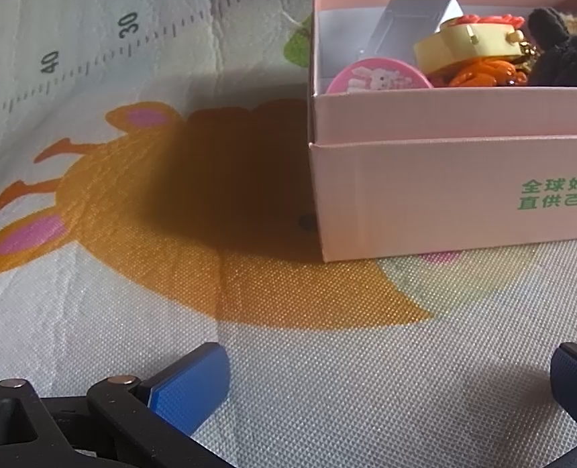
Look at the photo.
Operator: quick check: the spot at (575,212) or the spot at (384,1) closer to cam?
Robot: spot at (575,212)
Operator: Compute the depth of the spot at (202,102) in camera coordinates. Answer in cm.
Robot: 34.0
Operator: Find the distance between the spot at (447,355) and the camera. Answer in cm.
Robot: 15.5
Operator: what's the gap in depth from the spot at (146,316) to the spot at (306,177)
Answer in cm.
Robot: 6.7
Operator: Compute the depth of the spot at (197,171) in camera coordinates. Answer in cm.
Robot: 26.1
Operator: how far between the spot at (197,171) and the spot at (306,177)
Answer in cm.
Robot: 5.9
